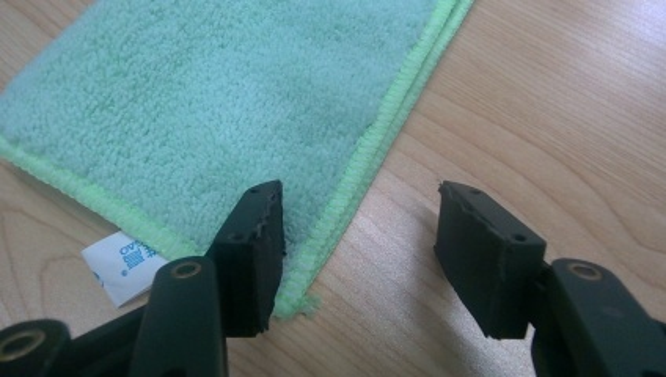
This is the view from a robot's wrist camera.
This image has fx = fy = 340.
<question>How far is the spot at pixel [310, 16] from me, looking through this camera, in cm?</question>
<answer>13.0</answer>
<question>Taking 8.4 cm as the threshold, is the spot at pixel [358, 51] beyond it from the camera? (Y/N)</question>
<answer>Y</answer>
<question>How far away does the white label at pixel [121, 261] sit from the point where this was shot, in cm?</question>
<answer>10.1</answer>
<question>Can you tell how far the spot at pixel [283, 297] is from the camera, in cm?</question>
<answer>9.5</answer>
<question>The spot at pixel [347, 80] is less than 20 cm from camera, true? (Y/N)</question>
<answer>Y</answer>
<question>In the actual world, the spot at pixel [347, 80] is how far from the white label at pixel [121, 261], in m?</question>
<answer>0.089</answer>
